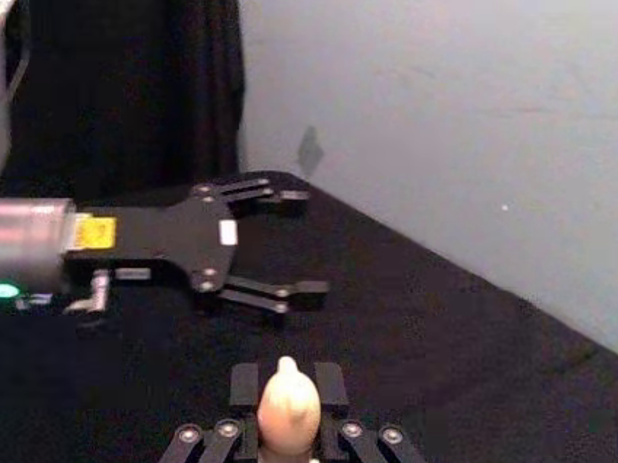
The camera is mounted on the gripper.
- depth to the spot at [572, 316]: 20in.
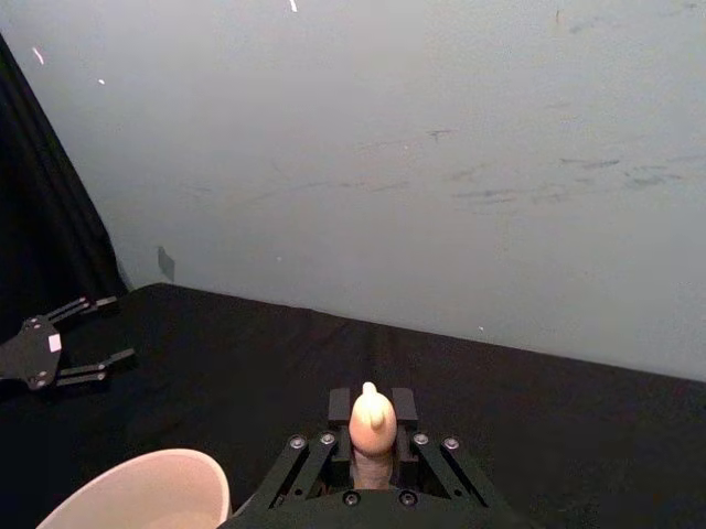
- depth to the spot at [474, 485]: 5in.
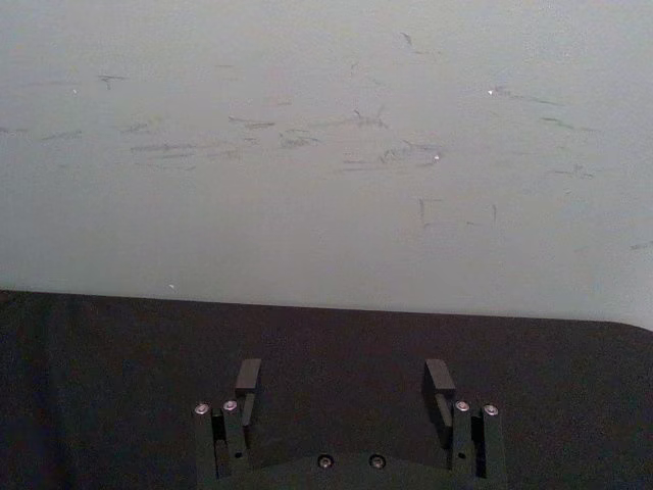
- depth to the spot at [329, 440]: 11in.
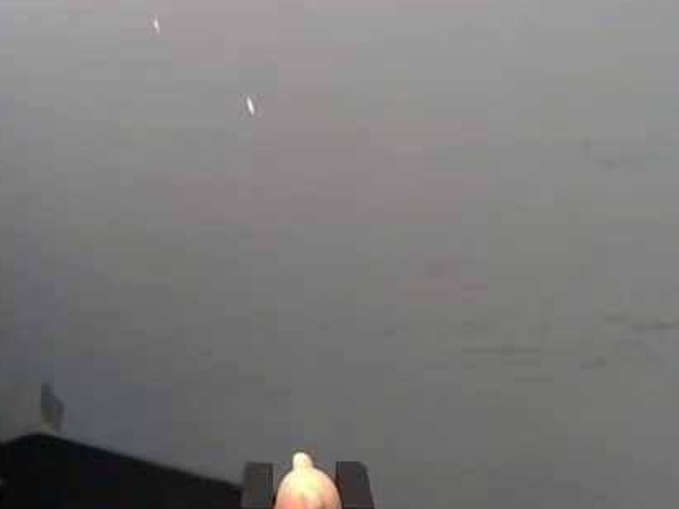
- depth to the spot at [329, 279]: 20in.
